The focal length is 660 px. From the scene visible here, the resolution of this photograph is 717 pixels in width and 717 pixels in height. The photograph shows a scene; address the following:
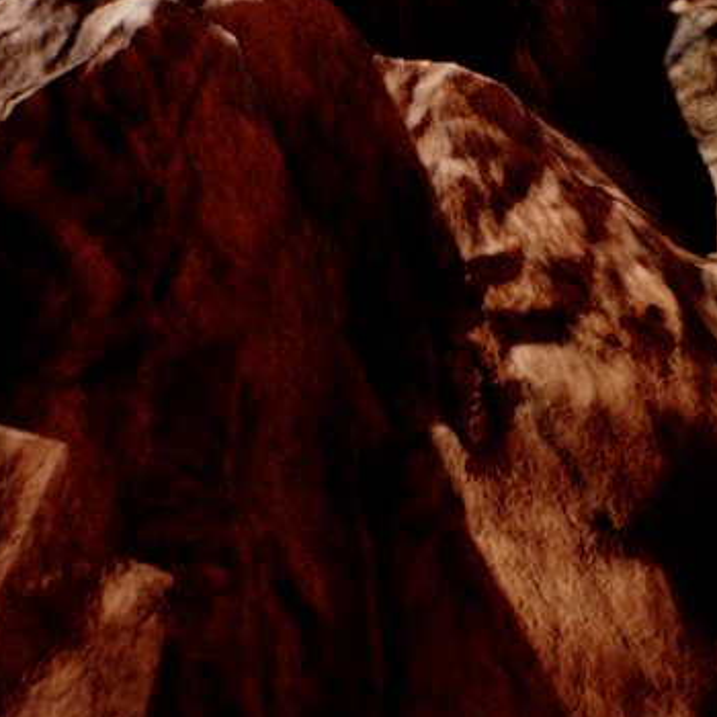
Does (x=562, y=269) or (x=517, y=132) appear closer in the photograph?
(x=562, y=269)

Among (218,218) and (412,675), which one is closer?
(412,675)

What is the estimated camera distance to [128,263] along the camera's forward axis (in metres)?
5.58

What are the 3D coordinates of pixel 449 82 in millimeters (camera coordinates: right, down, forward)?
(1360, -4098, 9143)

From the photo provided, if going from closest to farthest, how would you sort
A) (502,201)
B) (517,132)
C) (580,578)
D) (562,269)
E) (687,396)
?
(580,578) → (687,396) → (562,269) → (502,201) → (517,132)

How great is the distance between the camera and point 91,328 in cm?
527

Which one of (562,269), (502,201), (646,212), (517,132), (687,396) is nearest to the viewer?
(687,396)

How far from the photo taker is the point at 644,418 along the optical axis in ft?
21.2

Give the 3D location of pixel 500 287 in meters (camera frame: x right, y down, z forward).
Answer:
(1.65, -0.84, 7.33)

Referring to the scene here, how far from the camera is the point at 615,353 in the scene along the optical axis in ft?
22.6

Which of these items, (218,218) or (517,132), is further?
(517,132)

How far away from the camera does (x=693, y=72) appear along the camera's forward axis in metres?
11.8

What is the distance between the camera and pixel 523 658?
17.3ft

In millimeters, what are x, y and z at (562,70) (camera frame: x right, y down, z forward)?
(4432, -6262, 13103)

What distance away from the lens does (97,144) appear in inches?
221

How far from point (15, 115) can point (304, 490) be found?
3.82 meters

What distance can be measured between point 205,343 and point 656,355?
185 inches

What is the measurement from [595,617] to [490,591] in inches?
35.2

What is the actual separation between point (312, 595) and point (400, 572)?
0.89 m

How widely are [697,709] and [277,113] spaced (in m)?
7.55

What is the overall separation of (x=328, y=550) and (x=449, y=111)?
20.2 feet

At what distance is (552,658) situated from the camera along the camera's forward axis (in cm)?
529

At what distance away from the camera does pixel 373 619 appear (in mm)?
5451
